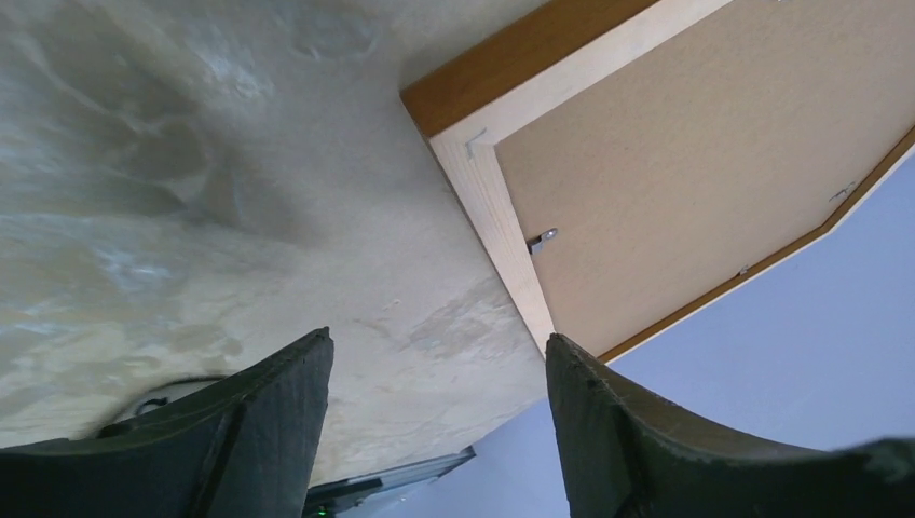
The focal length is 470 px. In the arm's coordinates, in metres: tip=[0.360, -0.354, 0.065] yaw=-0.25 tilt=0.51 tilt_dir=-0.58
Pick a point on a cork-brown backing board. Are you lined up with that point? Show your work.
Cork-brown backing board: pixel (700, 159)
Where the gripper would land: (382, 234)
Gap right in the picture ≈ 0.153 m
Gap up in the picture ≈ -0.017 m, after correcting for the viewing angle (in raw pixels, the point is above the landing spot)
Picture right, in the arm's axes = (cos(yaw), sin(yaw)) = (cos(-0.25), sin(-0.25)) = (0.969, -0.247)
Picture up, in the arm's axes = (-sin(yaw), cos(yaw)) = (0.247, 0.969)
Move = gap right · picture right + gap up · picture up = 0.153 · (0.969, -0.247) + (-0.017) · (0.247, 0.969) = (0.144, -0.054) m
Target = tip + move = (0.360, -0.354) + (0.144, -0.054) = (0.504, -0.408) m
Distance to move = √(0.144² + (-0.054)²) = 0.154 m
Lined up (within 0.02 m)? 0.154 ≥ 0.02, so no
